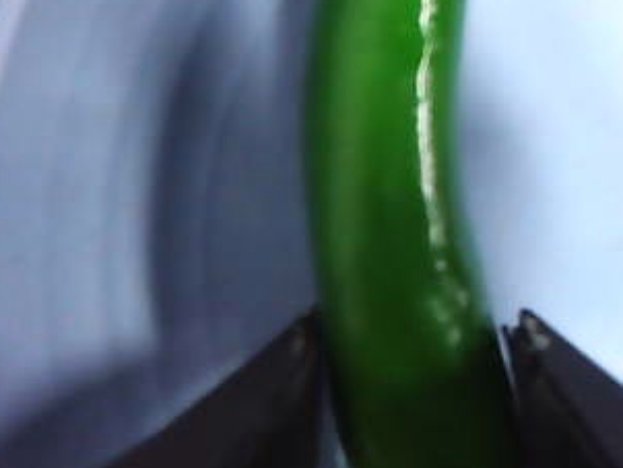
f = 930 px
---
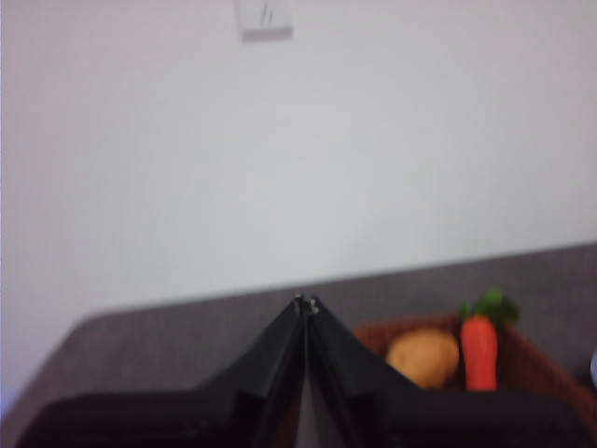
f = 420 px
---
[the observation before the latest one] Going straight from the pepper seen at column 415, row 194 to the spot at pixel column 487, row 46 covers 61 millimetres.
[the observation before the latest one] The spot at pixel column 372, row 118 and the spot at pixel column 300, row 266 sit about 42 millimetres from each other.
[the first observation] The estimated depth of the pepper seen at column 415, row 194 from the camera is 122 millimetres.
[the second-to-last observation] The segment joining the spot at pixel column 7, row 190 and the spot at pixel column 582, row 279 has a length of 104 millimetres.
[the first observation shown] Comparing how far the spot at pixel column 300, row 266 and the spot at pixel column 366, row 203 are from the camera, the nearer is the spot at pixel column 366, row 203.
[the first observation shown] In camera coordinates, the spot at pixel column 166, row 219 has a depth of 148 millimetres.
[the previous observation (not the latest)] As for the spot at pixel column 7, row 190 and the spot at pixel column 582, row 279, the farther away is the spot at pixel column 582, row 279.
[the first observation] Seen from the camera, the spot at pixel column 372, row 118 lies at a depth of 122 millimetres.
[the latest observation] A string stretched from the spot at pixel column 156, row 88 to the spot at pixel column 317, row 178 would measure 312 millimetres.
